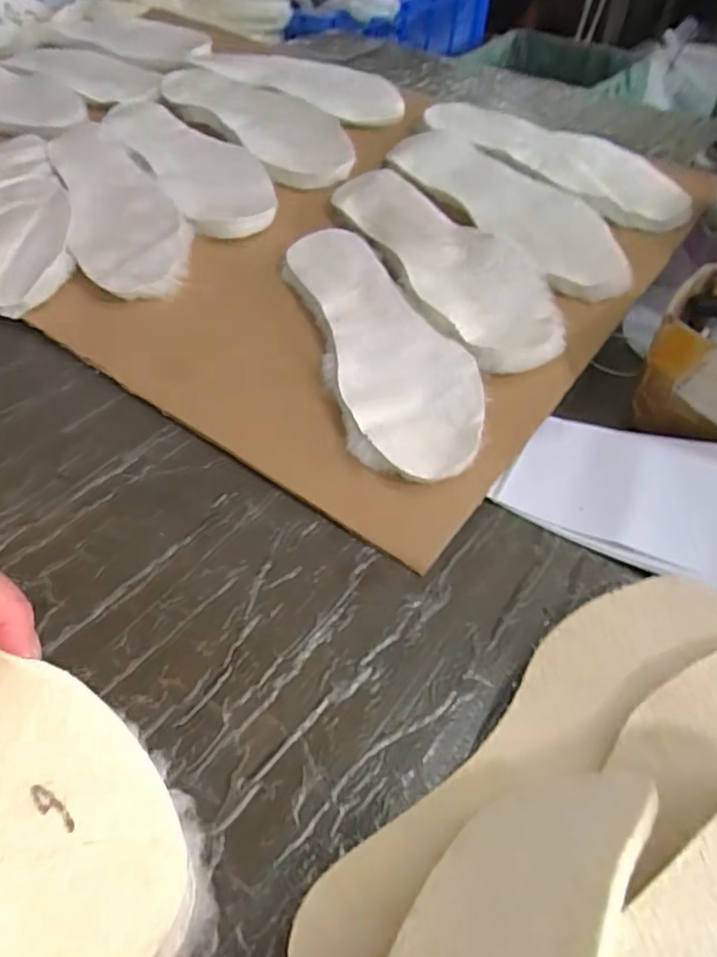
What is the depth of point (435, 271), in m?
0.501
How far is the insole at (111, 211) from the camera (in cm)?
57.5
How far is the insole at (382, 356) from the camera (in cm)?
46.3
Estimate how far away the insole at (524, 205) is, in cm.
55.1
